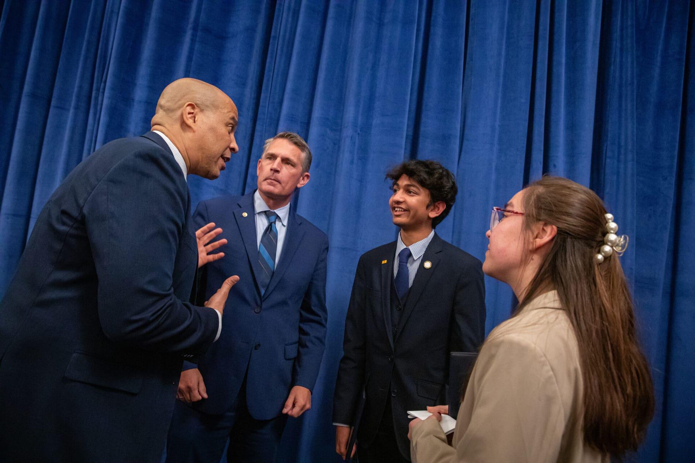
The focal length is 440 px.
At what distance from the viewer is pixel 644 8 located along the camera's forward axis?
9.15 feet

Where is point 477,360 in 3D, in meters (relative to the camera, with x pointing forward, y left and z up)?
(0.93, -0.28, -0.27)

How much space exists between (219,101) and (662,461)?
2936 mm

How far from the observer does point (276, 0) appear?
2.89 metres

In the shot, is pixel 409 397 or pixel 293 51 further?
pixel 293 51

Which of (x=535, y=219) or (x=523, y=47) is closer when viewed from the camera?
(x=535, y=219)

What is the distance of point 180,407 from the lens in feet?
5.79

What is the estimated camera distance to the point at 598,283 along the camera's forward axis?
938 millimetres

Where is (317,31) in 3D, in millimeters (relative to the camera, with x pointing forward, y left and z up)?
(2789, 190, 1275)

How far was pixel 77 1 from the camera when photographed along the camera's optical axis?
9.57 feet

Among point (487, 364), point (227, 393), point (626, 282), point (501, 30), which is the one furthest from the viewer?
point (501, 30)

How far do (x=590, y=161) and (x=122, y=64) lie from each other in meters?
2.96

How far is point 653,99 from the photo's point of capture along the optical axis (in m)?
2.71

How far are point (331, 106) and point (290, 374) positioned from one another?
1.63 meters

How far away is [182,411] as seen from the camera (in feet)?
5.75

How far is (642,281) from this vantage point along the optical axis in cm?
257

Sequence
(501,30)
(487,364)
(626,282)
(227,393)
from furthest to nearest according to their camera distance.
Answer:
(501,30) → (227,393) → (626,282) → (487,364)

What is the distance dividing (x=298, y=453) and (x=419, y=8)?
109 inches

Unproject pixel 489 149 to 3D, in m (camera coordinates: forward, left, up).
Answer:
(2.57, -0.83, 0.48)

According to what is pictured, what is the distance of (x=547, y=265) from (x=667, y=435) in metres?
2.22

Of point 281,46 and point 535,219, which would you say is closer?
point 535,219

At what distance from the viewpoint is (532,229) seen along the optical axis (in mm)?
1066

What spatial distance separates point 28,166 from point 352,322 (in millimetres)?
2374
